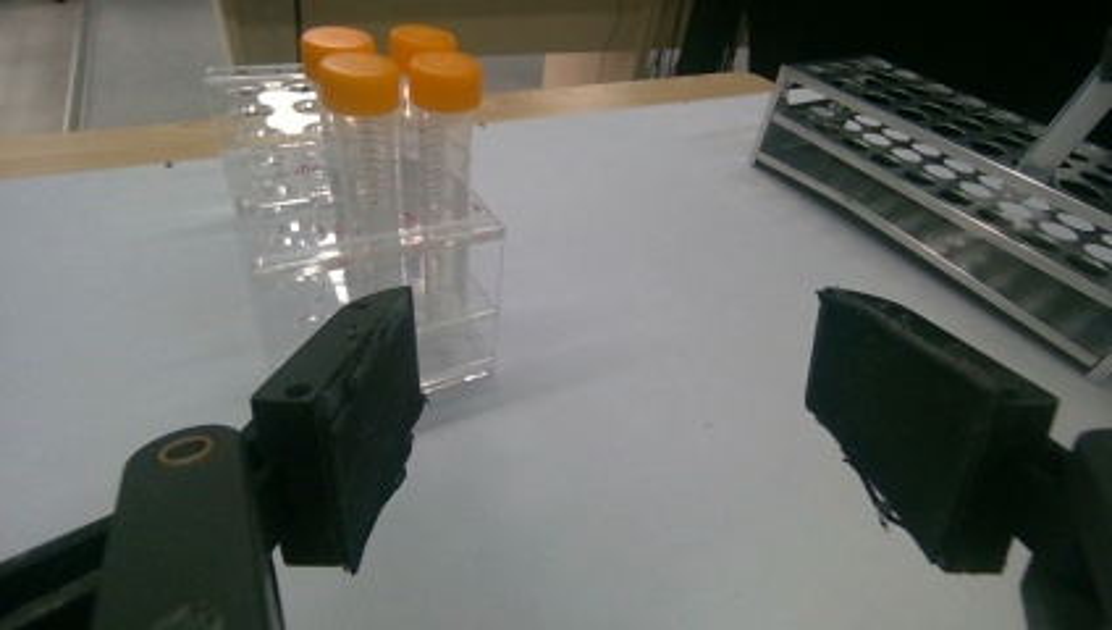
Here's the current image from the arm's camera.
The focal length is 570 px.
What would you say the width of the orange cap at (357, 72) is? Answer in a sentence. In reality, the orange cap at (357, 72) is 0.020 m wide.
